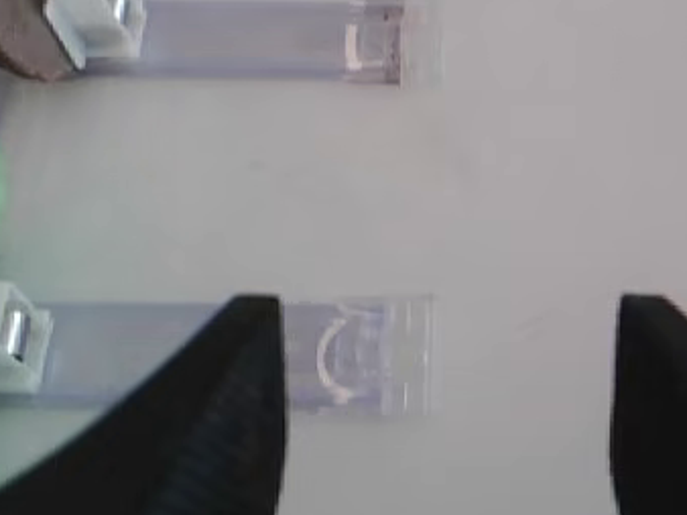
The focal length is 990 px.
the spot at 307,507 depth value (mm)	316
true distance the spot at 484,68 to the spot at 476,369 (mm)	119
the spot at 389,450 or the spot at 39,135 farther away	spot at 39,135
